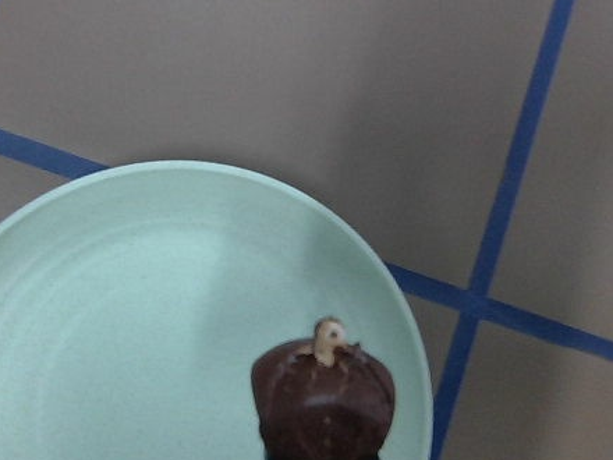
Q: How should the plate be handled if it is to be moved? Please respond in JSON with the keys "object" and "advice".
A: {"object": "plate", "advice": "Grasp it by the rim and keep it level, taking care not to disturb the dark object at its lower right."}
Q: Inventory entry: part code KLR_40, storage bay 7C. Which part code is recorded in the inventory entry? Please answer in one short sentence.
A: The recorded part code is KLR_40.
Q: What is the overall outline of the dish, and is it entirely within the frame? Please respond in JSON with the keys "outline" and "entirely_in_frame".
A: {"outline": "round", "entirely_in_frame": false}
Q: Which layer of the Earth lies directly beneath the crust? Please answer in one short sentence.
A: The mantle lies directly beneath the crust.
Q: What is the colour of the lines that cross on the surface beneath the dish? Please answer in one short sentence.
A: The lines are blue.
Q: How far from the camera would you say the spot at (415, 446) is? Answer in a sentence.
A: The estimated depth of the spot at (415, 446) from the camera is 10.5 inches.
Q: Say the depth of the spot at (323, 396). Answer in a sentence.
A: The depth of the spot at (323, 396) is 5.5 inches.
